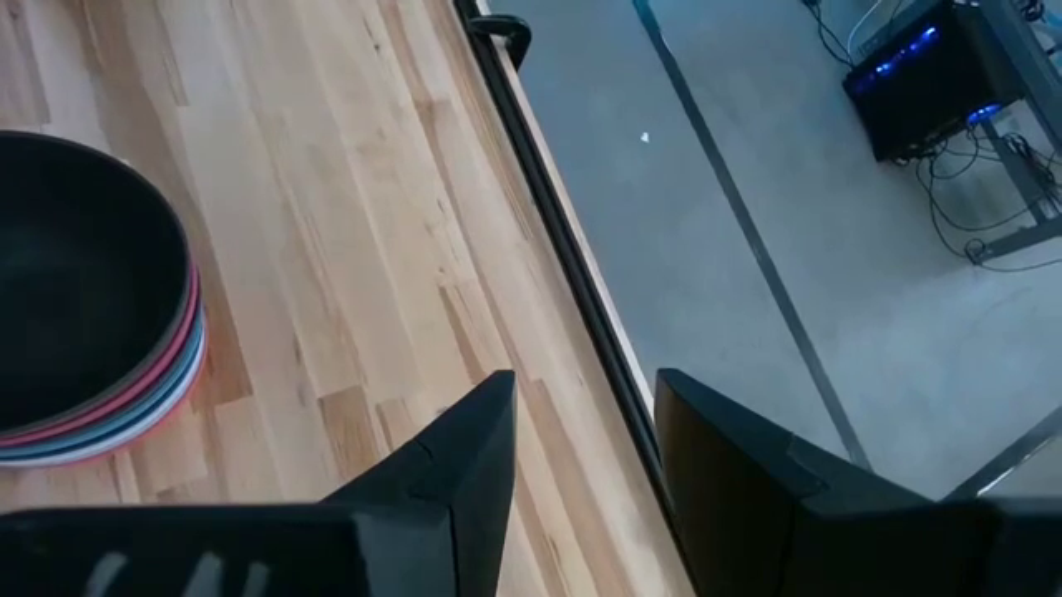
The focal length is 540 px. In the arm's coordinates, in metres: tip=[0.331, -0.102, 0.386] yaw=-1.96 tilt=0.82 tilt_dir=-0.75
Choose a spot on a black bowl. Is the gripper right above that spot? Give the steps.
Black bowl: at (93, 246)
Where the gripper would land: (384, 489)
Gap right in the image ~ -0.202 m
Gap up in the image ~ 0.129 m
Image right, in the arm's axes = (cos(yaw), sin(yaw)) = (cos(-1.96), sin(-1.96)) = (-0.379, -0.925)
Image up, in the arm's axes = (-sin(yaw), cos(yaw)) = (0.925, -0.379)
Move = gap right * image right + gap up * image up = -0.202 * (-0.379, -0.925) + 0.129 * (0.925, -0.379) = (0.196, 0.138) m
Goal = tip + move = (0.331, -0.102) + (0.196, 0.138) = (0.527, 0.036) m
Distance to move = sqrt(0.196**2 + 0.138**2) = 0.240 m
Lined up (within 0.02 m)? 0.240 >= 0.02, so no
